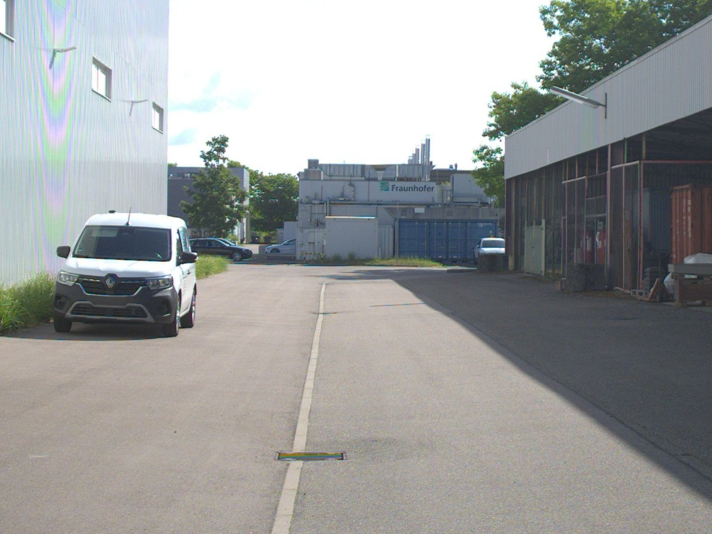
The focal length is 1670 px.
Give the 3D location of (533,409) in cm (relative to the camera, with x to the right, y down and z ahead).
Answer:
(157, 125, 1478)

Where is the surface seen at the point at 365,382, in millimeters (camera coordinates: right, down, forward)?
(110, 1232, 18003)

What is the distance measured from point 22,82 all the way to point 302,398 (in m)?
21.2

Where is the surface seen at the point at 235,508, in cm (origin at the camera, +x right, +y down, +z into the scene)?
(-70, 140, 972)

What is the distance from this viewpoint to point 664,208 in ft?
163

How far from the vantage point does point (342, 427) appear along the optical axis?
1399 cm

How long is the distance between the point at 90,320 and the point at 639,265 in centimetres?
2115

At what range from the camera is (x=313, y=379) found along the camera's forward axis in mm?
18460

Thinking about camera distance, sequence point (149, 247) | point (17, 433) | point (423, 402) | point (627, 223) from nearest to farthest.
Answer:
point (17, 433) < point (423, 402) < point (149, 247) < point (627, 223)

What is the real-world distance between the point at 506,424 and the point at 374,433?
1.08 metres

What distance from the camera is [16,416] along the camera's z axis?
13726 mm

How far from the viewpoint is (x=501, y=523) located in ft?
29.9

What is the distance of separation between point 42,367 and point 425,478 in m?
8.49

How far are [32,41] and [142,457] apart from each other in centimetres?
2671

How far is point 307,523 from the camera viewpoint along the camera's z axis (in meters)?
9.35

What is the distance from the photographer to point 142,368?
744 inches

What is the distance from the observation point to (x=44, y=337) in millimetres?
23076

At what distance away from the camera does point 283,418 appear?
47.5 feet

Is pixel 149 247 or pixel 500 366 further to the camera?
pixel 149 247

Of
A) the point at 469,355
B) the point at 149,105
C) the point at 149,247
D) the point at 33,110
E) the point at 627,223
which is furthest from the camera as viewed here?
the point at 149,105

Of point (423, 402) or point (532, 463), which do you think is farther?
point (423, 402)

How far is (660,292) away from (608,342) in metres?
16.2

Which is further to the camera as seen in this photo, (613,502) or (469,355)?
(469,355)
